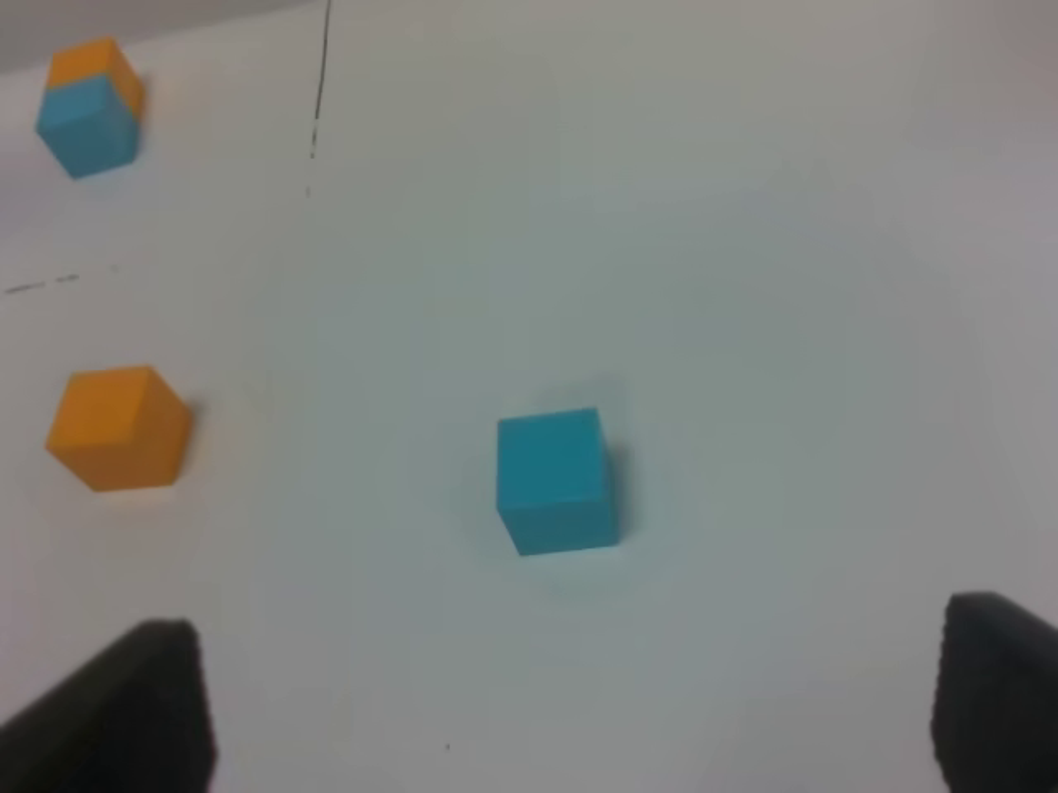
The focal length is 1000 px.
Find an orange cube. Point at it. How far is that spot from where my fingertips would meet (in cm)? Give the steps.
Where the fingertips would meet: pixel (553, 648), depth: about 12.0 cm
Orange cube: pixel (116, 430), depth: about 43.2 cm
Forward = object depth - fingertip depth = 43.2 - 12.0 = 31.2 cm
Right of the fingertips: about -17.9 cm
Down from the fingertips: about -1.6 cm
Total distance = sqrt(forward^2 + right^2 + down^2) = sqrt(31.2^2 + (-17.9)^2 + (-1.6)^2) = 36.0 cm
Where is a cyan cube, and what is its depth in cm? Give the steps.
Location: (557, 479)
Edges: (545, 415), (563, 551)
Apparent span = sqrt((563 - 545)^2 + (551 - 415)^2) = 137 px
Actual span: about 5.5 cm
Depth = focal length * actual span / apparent span = 1000 * 5.5 / 137 = 40.1 cm
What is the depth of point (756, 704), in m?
0.352
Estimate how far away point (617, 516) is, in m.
0.405
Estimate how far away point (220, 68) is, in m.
0.644
